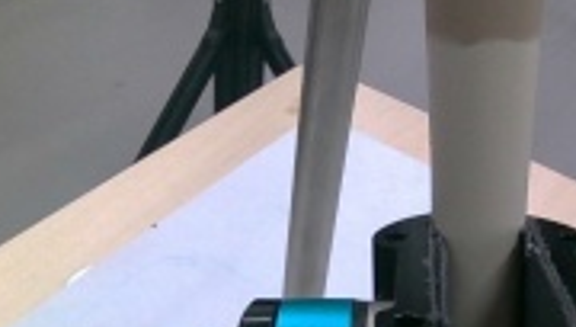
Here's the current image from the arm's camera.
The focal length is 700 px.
**Question:** distance from point (379, 123) to point (459, 280) in meters? Tell me briefly.
**Answer:** approx 0.54 m

**Question:** distance from point (408, 49) to point (129, 107) in meters? Tell me briefly.
**Answer:** approx 0.89 m

**Question:** distance from point (4, 75) to point (88, 33) in meters? Tell me briefly.
**Answer:** approx 0.27 m

**Question:** Which of these two is further from the camera: point (408, 49), point (129, 107)? Tell me briefly.
**Answer:** It would be point (408, 49).

**Question:** What's the depth to point (379, 123) in meters? Tell me briefly.
**Answer:** 0.63 m or so.

**Question:** Figure out whether point (459, 280) or point (88, 33) is nearer the camera. Tell me briefly.
**Answer:** The nearer one is point (459, 280).

**Question:** Give the depth of point (72, 120) relative to the camera. Give it in meters. Tell me briefly.
**Answer:** Somewhere near 1.67 m.

